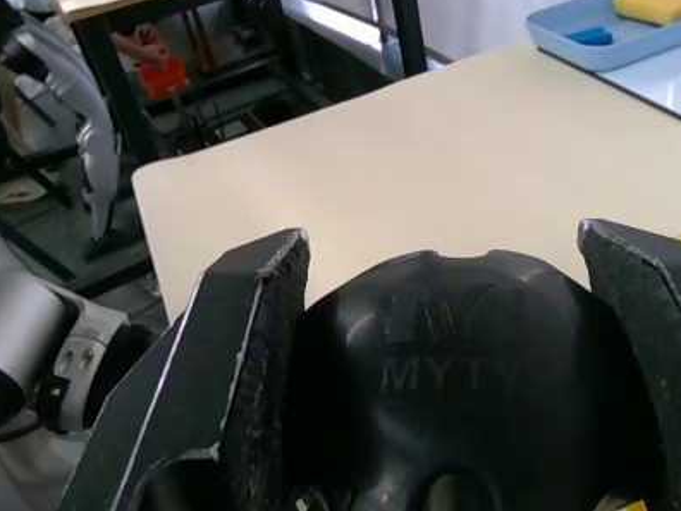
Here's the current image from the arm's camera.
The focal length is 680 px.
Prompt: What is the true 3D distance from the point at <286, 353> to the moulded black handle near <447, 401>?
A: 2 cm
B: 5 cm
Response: A

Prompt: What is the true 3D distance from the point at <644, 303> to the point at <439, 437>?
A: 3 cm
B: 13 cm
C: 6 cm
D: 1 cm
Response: A

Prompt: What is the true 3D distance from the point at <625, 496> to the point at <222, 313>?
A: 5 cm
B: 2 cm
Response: A

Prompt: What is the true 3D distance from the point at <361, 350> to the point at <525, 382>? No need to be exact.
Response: 2 cm

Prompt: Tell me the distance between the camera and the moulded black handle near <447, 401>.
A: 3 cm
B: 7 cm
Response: B

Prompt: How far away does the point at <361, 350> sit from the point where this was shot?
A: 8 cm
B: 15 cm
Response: A

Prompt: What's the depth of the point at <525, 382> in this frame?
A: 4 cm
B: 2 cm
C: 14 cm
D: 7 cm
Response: D

